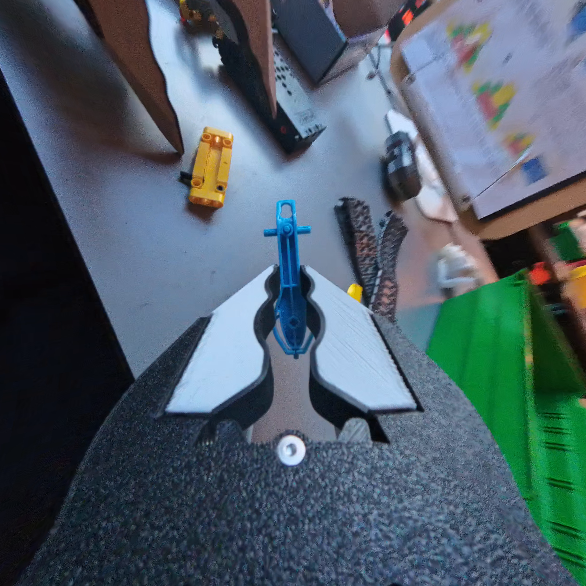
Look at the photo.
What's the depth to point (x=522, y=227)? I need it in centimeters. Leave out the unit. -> 35.7
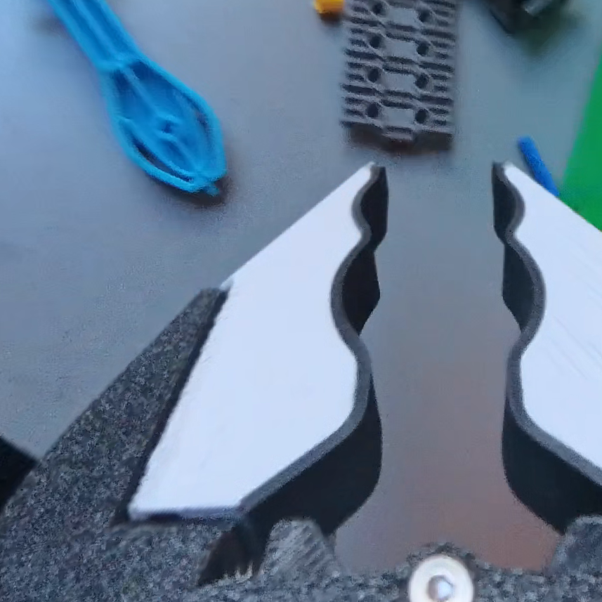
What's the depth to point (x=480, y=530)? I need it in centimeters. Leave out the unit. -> 18.0
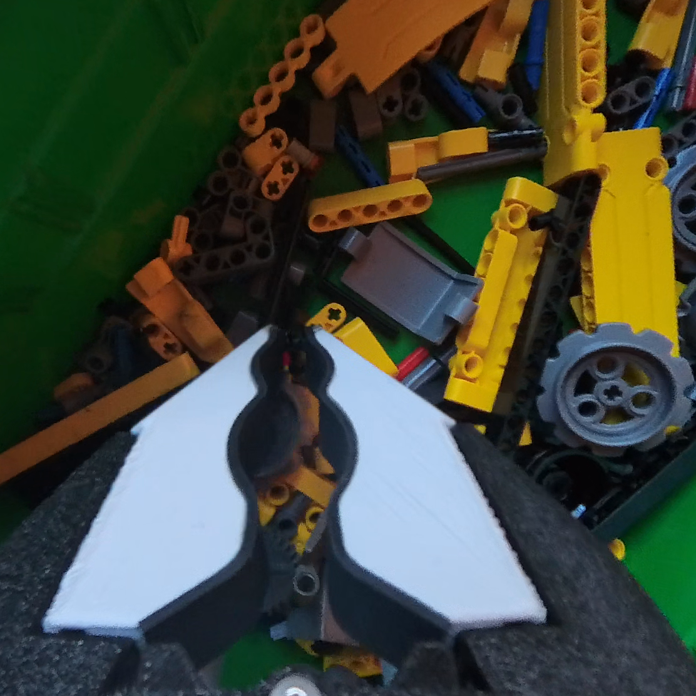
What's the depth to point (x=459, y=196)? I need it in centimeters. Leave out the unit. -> 17.6
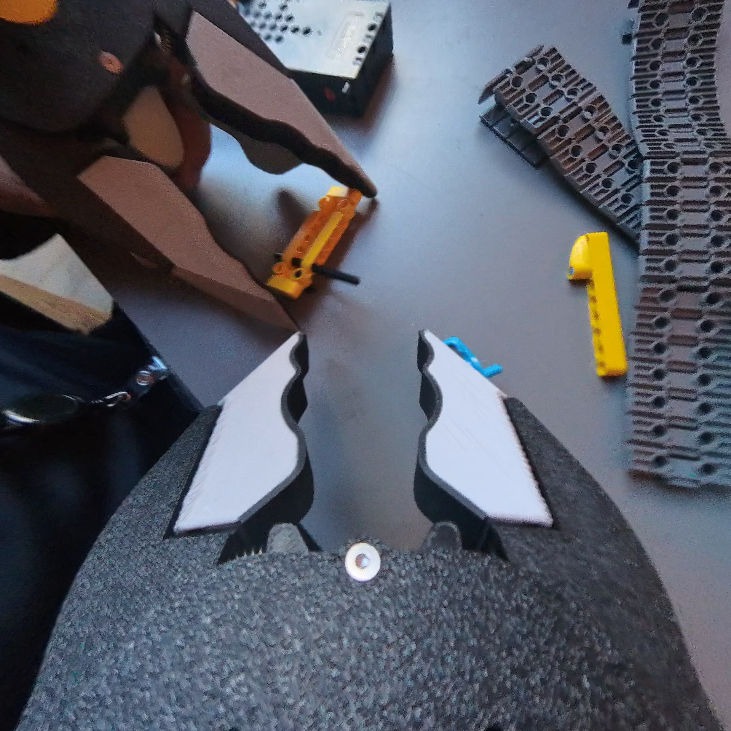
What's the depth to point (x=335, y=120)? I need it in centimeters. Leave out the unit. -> 20.2
